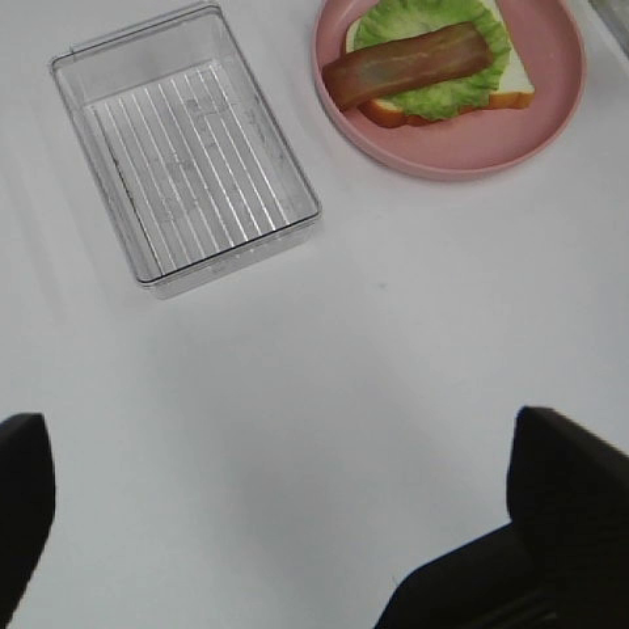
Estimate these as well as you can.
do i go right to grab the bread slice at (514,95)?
yes
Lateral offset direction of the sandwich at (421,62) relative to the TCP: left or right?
right
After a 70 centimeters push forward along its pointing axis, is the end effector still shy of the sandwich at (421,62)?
no
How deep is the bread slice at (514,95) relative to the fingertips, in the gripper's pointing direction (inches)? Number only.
16.1
